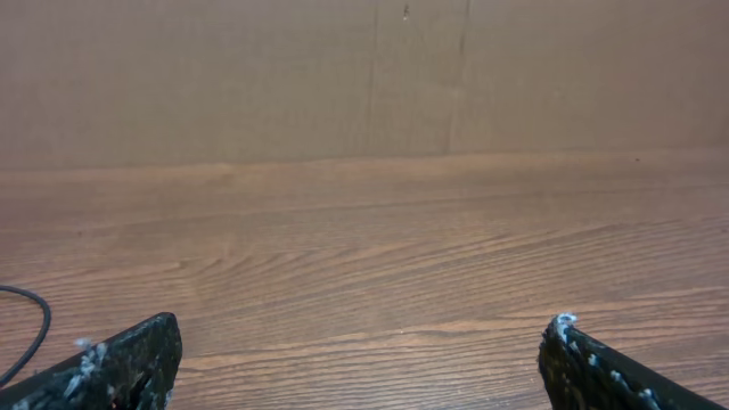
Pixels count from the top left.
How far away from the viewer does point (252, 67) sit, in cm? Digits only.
54
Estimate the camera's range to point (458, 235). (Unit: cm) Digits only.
44
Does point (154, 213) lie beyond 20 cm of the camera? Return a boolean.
true
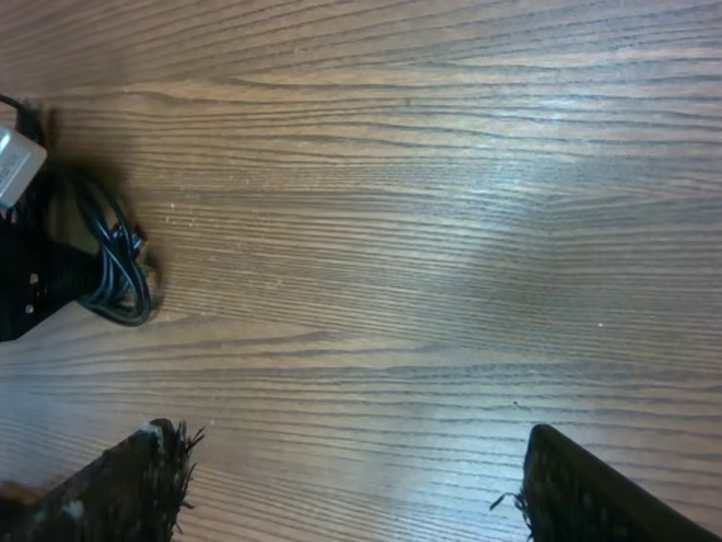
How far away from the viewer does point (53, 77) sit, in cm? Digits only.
37
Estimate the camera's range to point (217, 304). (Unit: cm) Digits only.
35
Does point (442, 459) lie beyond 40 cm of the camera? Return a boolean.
false
